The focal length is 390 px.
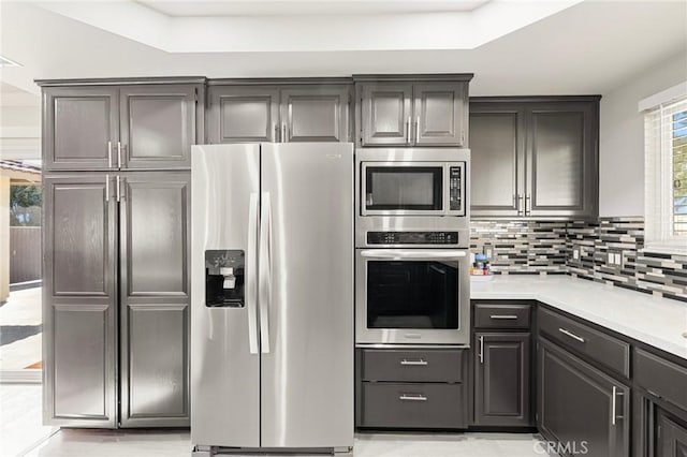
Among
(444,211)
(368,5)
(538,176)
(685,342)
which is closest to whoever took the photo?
(685,342)

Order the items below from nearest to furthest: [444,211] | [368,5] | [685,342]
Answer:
[685,342] < [368,5] < [444,211]

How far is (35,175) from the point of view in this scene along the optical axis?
11.3ft

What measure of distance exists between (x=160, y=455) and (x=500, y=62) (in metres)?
3.13

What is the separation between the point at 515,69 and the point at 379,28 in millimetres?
901

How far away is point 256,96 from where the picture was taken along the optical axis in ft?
8.29

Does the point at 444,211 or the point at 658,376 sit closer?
the point at 658,376

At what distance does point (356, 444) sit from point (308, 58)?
2.37m

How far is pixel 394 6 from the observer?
6.77ft

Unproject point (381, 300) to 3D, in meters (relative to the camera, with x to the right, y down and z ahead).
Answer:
(0.24, 0.45, 2.41)

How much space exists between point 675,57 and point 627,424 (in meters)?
2.00

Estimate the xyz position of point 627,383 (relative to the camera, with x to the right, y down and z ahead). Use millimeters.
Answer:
(1188, 649, 1613)

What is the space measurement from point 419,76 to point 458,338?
1.68 metres

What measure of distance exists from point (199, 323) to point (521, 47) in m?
2.37

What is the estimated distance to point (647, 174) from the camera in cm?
243

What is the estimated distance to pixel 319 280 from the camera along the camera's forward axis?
2236mm

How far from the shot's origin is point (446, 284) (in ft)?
7.89

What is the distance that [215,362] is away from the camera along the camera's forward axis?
2.26 meters

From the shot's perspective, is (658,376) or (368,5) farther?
(368,5)

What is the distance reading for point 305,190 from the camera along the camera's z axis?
7.34 feet

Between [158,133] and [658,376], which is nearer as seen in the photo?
[658,376]

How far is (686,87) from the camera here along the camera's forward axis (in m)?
2.08

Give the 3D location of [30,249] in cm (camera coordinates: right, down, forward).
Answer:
(-279, 19, 343)
